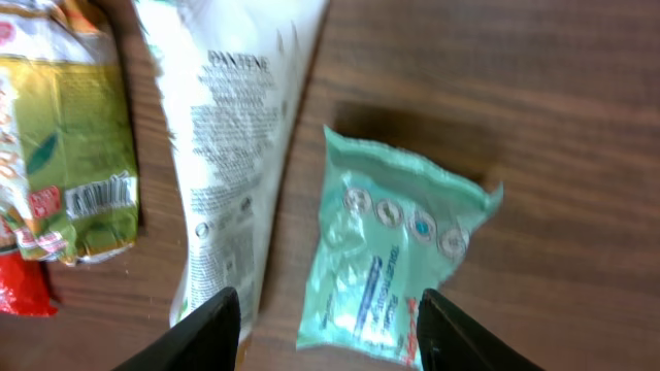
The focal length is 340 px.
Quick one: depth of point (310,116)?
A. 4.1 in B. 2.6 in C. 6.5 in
C. 6.5 in
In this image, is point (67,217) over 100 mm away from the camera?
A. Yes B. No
A. Yes
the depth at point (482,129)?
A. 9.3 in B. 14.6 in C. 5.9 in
C. 5.9 in
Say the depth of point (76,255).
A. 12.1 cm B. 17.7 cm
B. 17.7 cm
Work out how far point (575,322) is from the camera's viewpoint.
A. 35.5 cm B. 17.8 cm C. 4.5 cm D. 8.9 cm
B. 17.8 cm
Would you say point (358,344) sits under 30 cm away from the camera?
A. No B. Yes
B. Yes
